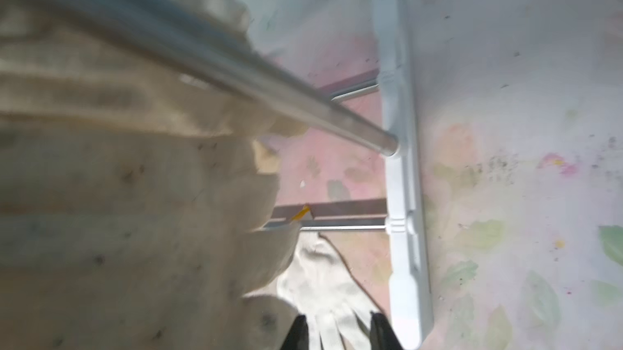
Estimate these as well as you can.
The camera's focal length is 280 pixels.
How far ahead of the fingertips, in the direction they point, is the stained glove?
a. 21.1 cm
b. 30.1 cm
a. 21.1 cm
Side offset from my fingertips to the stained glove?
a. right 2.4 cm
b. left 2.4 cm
b. left 2.4 cm
